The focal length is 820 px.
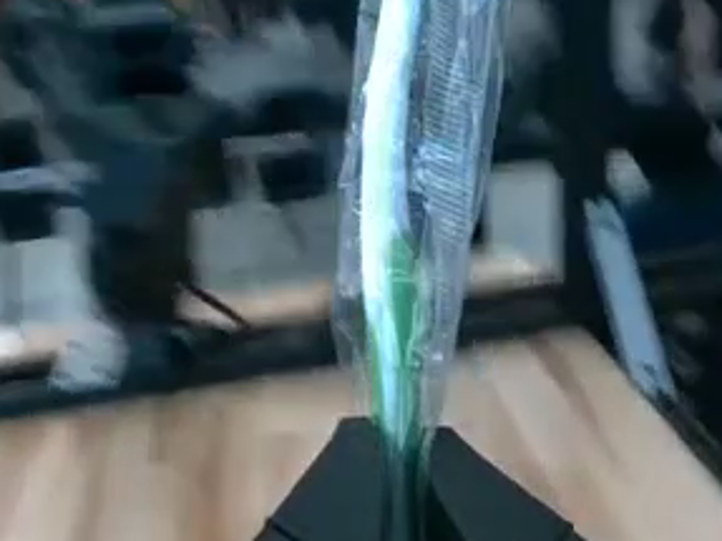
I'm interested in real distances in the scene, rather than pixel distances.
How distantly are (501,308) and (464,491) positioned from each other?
637mm

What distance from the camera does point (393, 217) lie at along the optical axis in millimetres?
108

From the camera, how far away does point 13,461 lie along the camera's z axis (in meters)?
0.60

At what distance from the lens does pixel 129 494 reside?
55.0 centimetres

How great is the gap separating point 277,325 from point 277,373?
2.12 inches

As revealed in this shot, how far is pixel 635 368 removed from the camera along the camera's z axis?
0.62 meters

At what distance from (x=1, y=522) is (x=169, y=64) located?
0.33 metres

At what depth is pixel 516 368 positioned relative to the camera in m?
0.65

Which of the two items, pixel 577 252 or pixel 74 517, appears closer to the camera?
pixel 74 517

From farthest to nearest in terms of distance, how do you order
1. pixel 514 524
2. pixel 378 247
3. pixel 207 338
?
pixel 207 338 → pixel 378 247 → pixel 514 524

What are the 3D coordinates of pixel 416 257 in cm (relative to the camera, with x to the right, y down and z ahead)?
(0.7, -0.1, 10.7)

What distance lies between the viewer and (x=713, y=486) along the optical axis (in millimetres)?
506

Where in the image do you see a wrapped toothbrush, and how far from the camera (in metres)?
(406,184), 0.108 metres

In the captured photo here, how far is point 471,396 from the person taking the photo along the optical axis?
2.049 feet

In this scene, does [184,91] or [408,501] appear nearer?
[408,501]

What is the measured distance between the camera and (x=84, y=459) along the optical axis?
59.2 cm

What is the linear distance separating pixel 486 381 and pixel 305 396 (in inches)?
5.63

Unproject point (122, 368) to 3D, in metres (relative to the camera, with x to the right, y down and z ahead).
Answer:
(-0.200, 0.082, 0.665)
